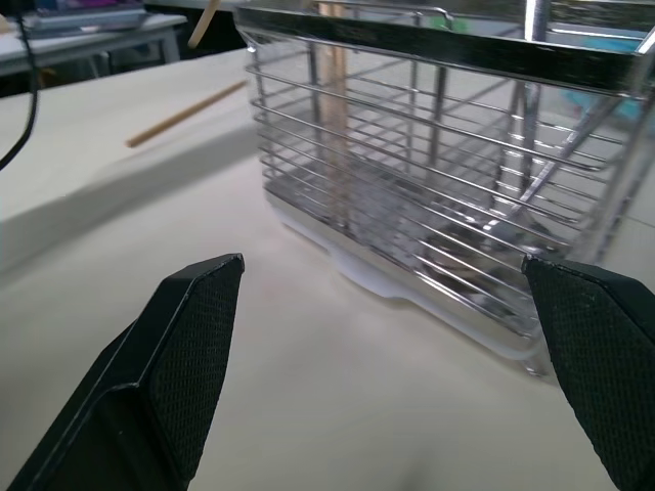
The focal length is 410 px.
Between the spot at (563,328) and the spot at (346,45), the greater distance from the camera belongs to the spot at (346,45).
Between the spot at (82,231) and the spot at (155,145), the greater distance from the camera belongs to the spot at (155,145).
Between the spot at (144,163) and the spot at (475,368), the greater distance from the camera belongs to the spot at (144,163).
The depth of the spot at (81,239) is 300 mm.
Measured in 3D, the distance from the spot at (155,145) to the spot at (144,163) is 39 mm.
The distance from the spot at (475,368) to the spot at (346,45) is 163 mm.
